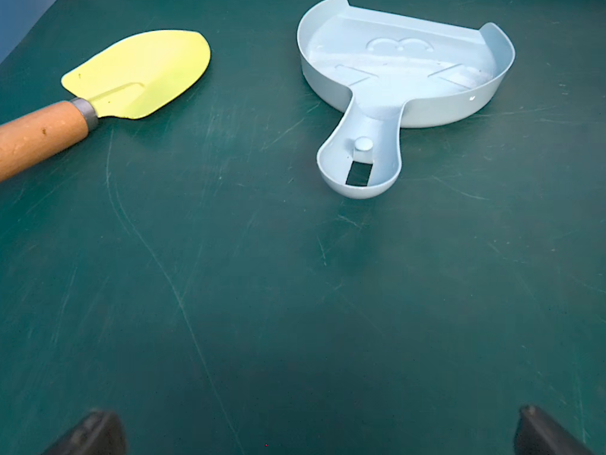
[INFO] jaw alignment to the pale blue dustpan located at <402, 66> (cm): right 6, then up 2
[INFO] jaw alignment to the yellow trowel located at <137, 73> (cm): left 13, then up 2
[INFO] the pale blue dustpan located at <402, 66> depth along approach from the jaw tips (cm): 22
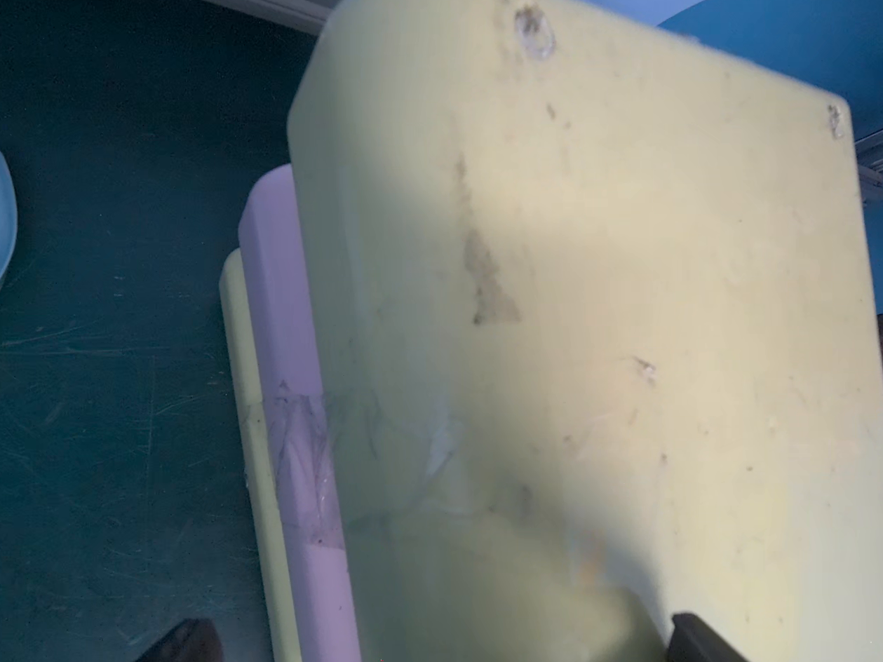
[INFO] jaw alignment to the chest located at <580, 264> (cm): right 3, then up 6
